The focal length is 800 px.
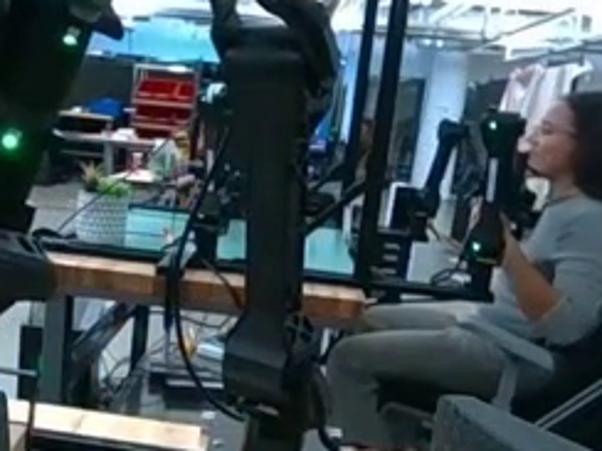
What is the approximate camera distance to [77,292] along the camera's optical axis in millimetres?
1810

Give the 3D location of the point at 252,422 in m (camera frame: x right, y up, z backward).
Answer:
(-0.045, -0.182, -0.730)

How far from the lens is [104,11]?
0.39m

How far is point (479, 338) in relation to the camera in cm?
171.4

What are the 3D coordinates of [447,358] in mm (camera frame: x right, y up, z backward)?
(297, -279, -1712)

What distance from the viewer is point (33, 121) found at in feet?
1.29

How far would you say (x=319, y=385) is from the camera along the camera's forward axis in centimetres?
73.4

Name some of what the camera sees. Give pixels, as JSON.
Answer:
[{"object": "seated person", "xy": [556, 267]}]

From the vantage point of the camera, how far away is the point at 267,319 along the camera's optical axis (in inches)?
26.42

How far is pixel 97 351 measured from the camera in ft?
7.49

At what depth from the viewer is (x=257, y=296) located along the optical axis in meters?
0.67
